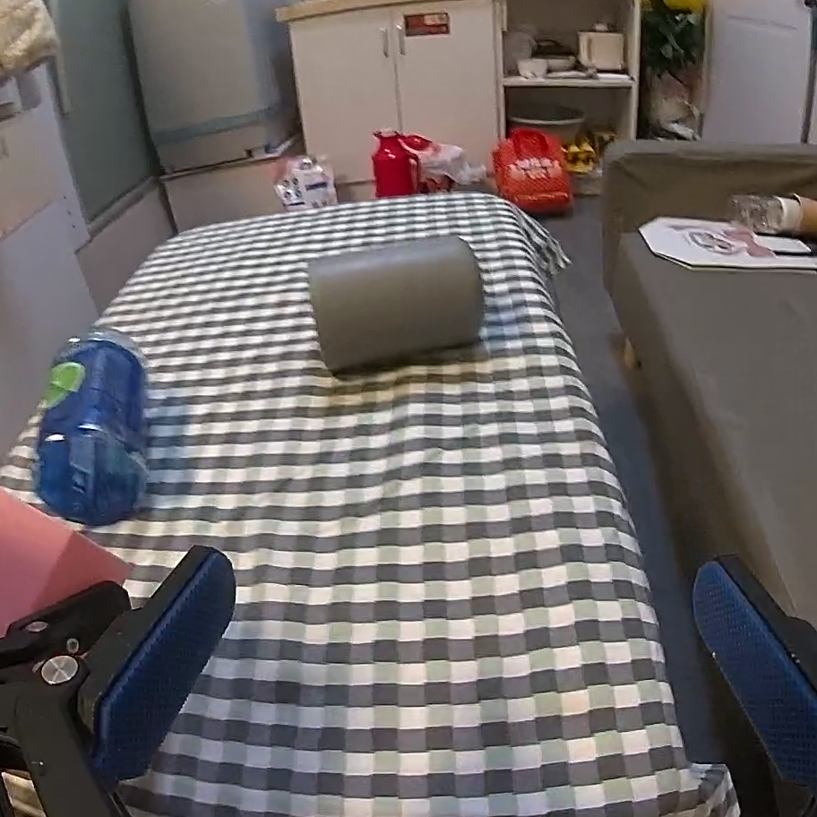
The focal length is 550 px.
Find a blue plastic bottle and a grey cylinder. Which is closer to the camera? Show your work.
Blue plastic bottle: at (91, 473), depth ≈ 23.1 cm
Grey cylinder: at (410, 299), depth ≈ 31.5 cm
Compare the depths: 23.1 < 31.5
Closer to the camera: blue plastic bottle
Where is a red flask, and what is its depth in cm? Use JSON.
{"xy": [395, 166], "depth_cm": 150.1}
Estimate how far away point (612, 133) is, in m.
1.927
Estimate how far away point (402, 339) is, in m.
0.327
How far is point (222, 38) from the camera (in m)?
1.425
